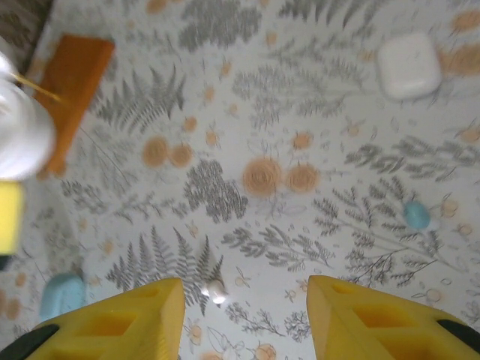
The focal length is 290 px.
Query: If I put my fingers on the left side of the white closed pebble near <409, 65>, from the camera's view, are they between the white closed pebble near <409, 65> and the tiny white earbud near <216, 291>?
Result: yes
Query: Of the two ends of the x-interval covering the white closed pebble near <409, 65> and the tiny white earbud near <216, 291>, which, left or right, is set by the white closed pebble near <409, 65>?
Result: right
